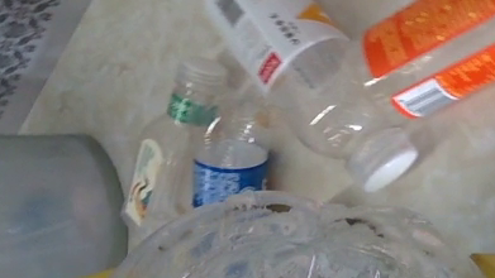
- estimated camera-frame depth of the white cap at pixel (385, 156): 283mm
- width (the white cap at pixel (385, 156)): 41mm
